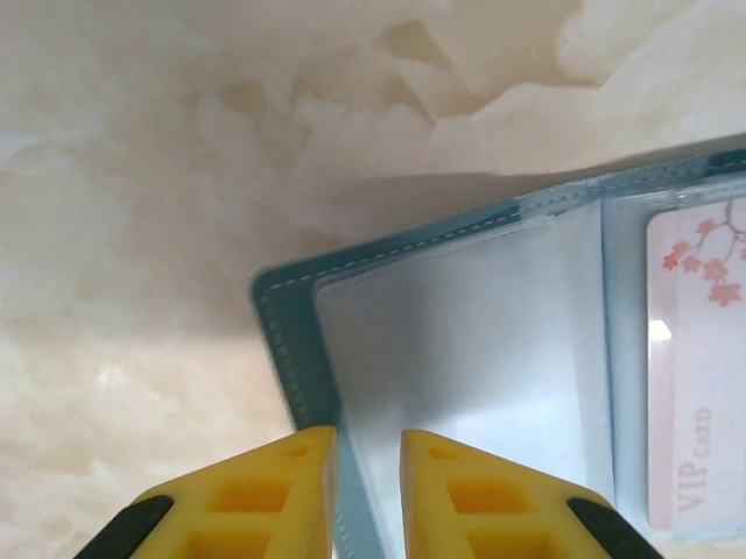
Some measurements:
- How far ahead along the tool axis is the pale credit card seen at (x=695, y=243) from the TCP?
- The pale credit card: 1.9 centimeters.
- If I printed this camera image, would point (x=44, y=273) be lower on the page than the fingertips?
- No.
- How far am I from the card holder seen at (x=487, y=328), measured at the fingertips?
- roughly 3.9 centimeters
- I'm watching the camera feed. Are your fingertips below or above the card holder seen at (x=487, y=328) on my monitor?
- The fingertips appear below the card holder seen at (x=487, y=328) in the shot.
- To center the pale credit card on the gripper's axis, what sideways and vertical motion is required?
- Adjust 6.7 centimeters right and 3.8 centimeters up.
